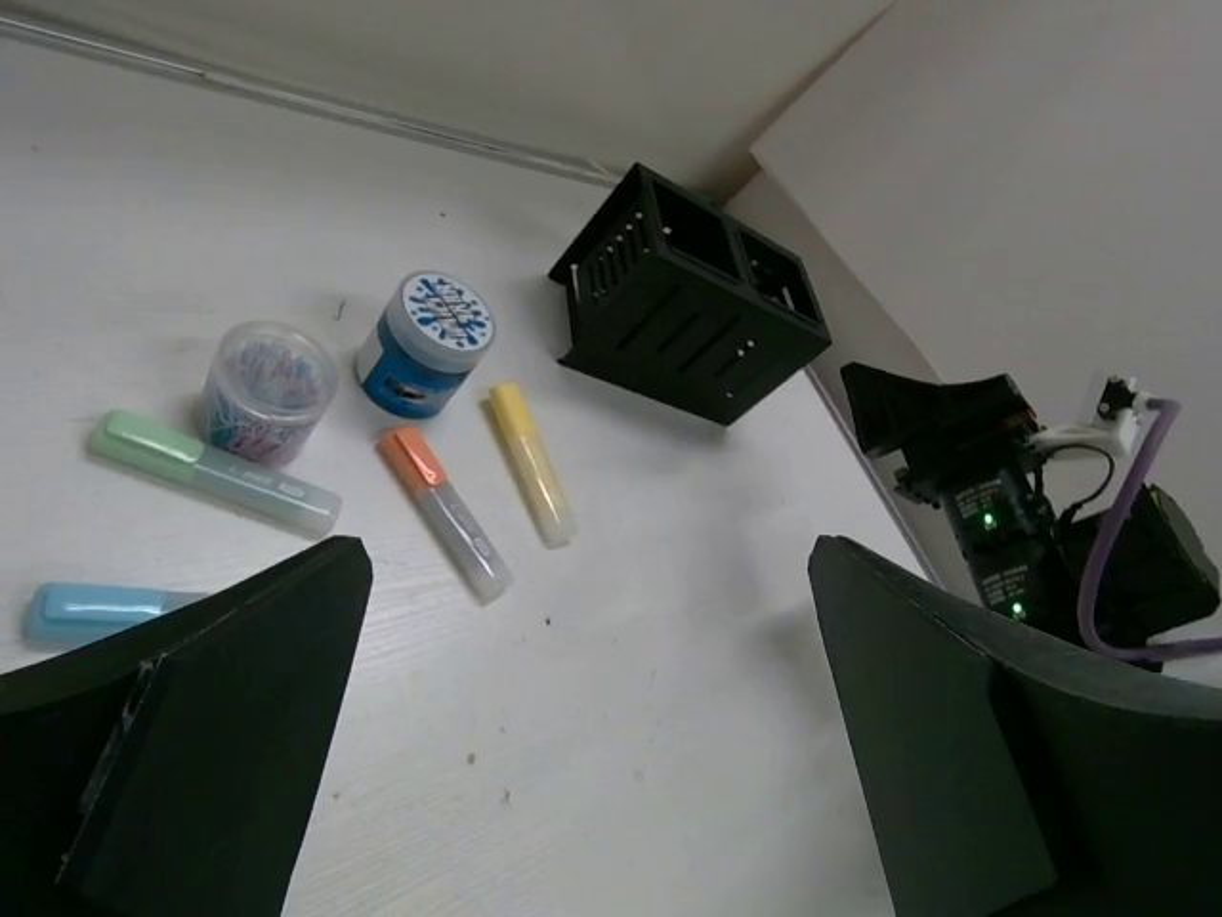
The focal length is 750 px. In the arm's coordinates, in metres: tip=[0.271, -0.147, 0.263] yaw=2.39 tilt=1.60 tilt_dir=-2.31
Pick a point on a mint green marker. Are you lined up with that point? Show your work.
Mint green marker: pixel (125, 438)
Where the gripper would land if lowered vertically: (249, 841)
Offset right in the picture ≈ -0.110 m
Offset up in the picture ≈ 0.157 m
Picture right, in the arm's axes = (cos(yaw), sin(yaw)) = (cos(2.39), sin(2.39)) = (-0.731, 0.683)
Picture up, in the arm's axes = (-sin(yaw), cos(yaw)) = (-0.683, -0.731)
Move = offset right · picture right + offset up · picture up = -0.110 · (-0.731, 0.683) + 0.157 · (-0.683, -0.731) = (-0.027, -0.190) m
Goal = tip + move = (0.271, -0.147) + (-0.027, -0.190) = (0.244, -0.337) m
Length of the move = √((-0.027)² + (-0.190)²) = 0.192 m
Lined up (within 0.02 m)? 0.192 ≥ 0.02, so no
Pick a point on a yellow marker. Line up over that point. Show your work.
Yellow marker: pixel (531, 467)
Where the gripper would land if lowered vertically: (249, 841)
Offset right in the picture ≈ 0.107 m
Offset up in the picture ≈ 0.246 m
Picture right, in the arm's axes = (cos(yaw), sin(yaw)) = (cos(2.39), sin(2.39)) = (-0.731, 0.683)
Picture up, in the arm's axes = (-sin(yaw), cos(yaw)) = (-0.683, -0.731)
Move = offset right · picture right + offset up · picture up = 0.107 · (-0.731, 0.683) + 0.246 · (-0.683, -0.731) = (-0.246, -0.107) m
Goal = tip + move = (0.271, -0.147) + (-0.246, -0.107) = (0.025, -0.254) m
Length of the move = √((-0.246)² + (-0.107)²) = 0.268 m
Lined up before moving (within 0.02 m)? 0.268 ≥ 0.02, so no
